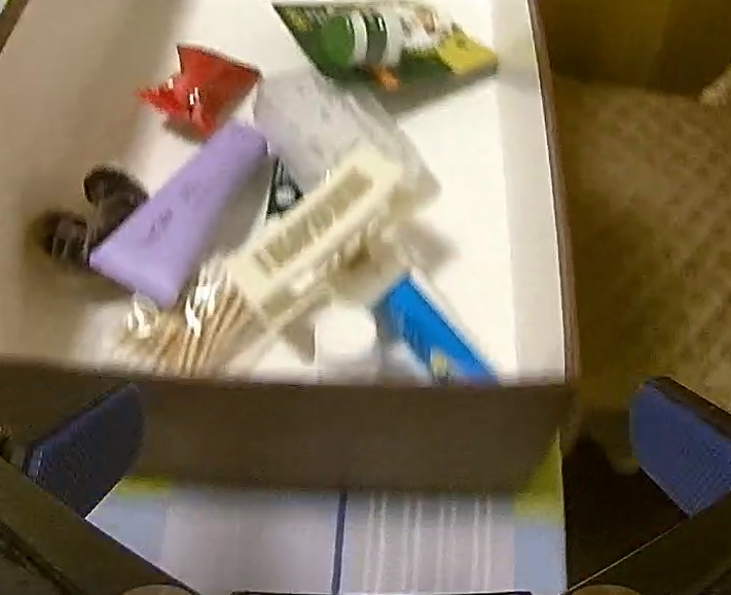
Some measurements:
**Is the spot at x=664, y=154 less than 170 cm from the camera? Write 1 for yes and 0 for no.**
1

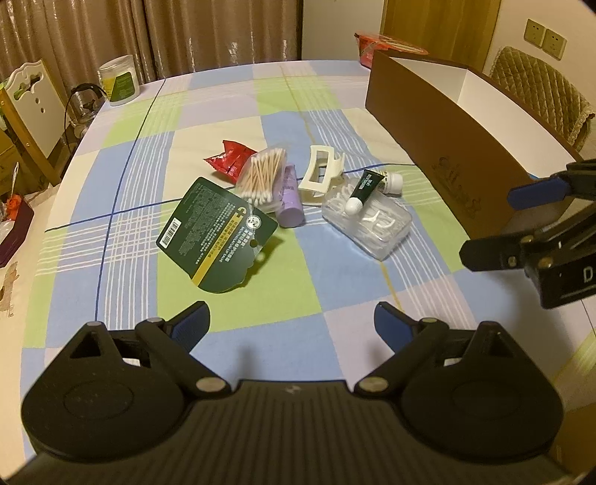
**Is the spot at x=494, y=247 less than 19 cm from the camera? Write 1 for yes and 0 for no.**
1

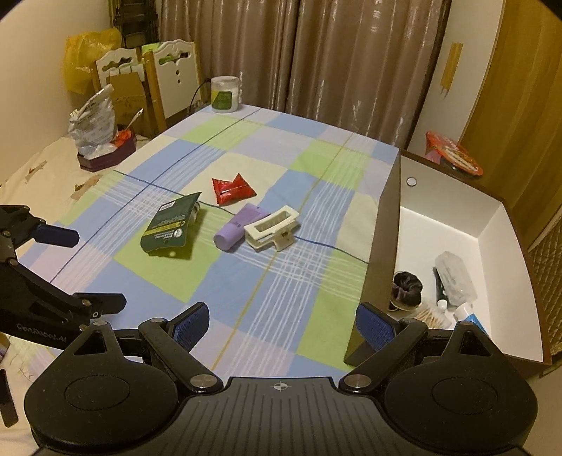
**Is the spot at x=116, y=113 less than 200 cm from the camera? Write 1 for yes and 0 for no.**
1

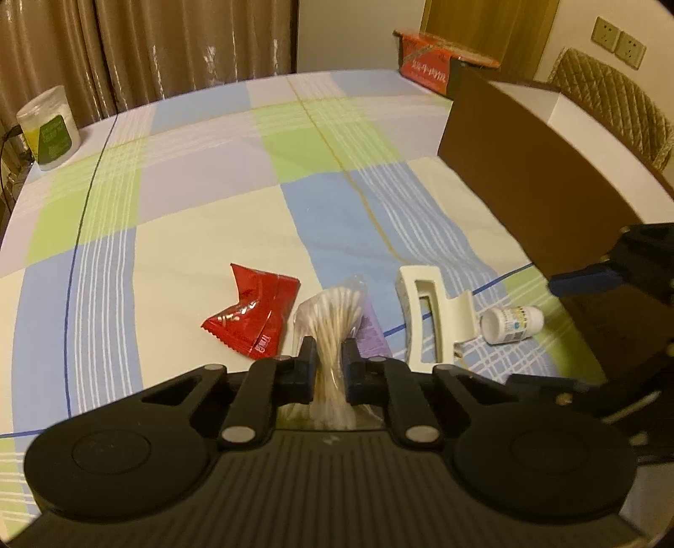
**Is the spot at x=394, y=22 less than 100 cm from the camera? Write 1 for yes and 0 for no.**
1

